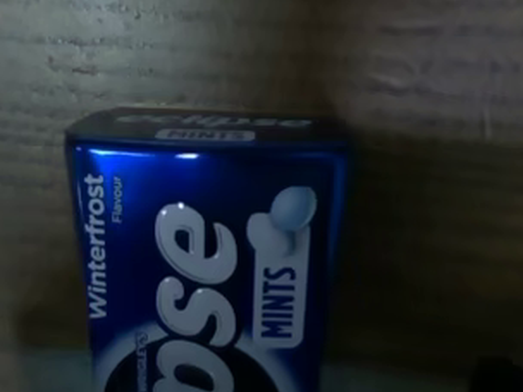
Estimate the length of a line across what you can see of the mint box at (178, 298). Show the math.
Real span: about 3.4 cm
Edge pixels: (86, 298), (327, 298)
Apparent span = 327 - 86 = 241 px
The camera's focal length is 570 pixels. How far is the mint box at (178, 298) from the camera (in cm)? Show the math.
Depth = focal length * real span / apparent span = 570 * 3.4 / 241 = 8.0 cm
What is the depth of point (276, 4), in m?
0.09
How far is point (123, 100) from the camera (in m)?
0.09
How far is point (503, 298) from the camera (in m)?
0.10
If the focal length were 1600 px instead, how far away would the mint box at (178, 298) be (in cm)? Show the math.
Depth = focal length * real span / apparent span = 1600 * 3.4 / 241 = 22.6 cm
